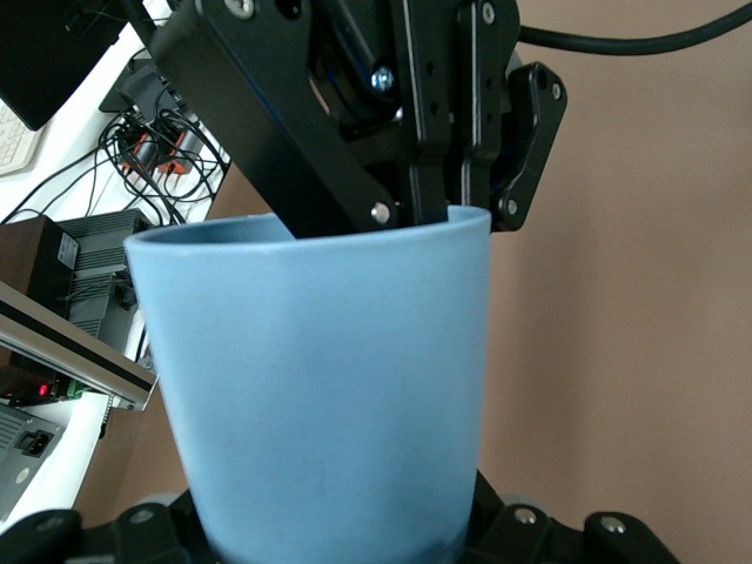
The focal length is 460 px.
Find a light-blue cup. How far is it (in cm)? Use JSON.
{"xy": [320, 361], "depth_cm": 7.8}
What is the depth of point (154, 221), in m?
0.766
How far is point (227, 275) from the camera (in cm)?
7.3
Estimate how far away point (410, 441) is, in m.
0.090
